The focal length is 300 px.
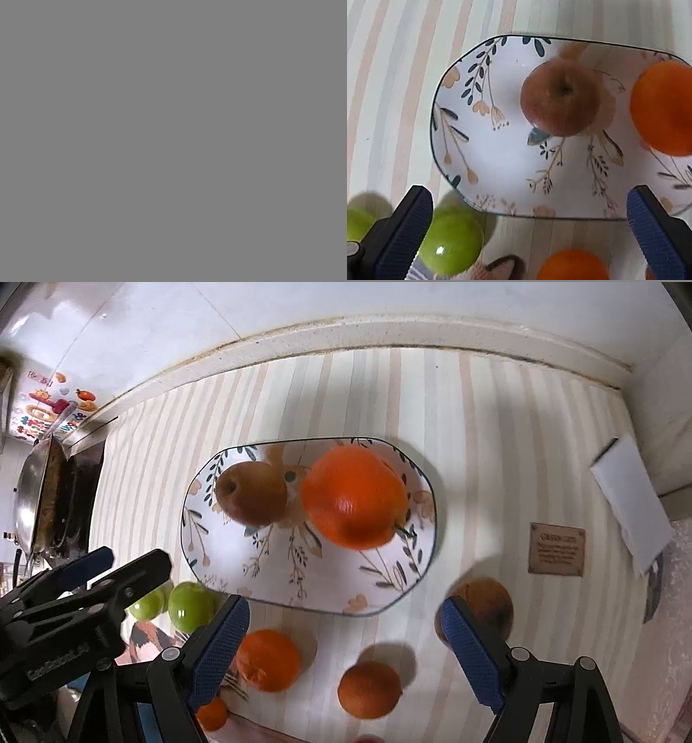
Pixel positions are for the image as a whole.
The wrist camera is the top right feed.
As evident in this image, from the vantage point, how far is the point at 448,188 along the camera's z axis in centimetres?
27.0

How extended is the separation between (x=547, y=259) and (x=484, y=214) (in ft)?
0.234

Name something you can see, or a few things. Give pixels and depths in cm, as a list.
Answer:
- reddish apple (561, 98): 20.8 cm
- large orange (675, 109): 20.3 cm
- floral plate (478, 162): 26.2 cm

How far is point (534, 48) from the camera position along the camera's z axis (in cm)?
25.9

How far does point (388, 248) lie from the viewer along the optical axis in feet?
0.259

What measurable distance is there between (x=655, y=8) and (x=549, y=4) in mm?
127

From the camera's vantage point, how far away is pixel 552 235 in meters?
0.267

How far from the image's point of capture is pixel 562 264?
8.95 inches

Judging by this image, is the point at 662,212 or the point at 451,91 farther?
the point at 451,91

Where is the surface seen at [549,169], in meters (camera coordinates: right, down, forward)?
(0.027, 0.027, 0.265)

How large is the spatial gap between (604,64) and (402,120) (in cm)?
20.5

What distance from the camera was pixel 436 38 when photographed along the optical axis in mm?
283

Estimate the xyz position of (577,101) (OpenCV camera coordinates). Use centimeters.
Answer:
(4.2, -2.7, 20.9)

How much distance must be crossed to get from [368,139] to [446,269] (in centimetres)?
15.2

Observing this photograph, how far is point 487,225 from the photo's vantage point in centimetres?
26.7

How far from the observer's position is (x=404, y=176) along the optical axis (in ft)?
0.888

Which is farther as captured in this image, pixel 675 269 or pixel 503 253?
pixel 503 253

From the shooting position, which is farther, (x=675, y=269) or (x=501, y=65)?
(x=501, y=65)
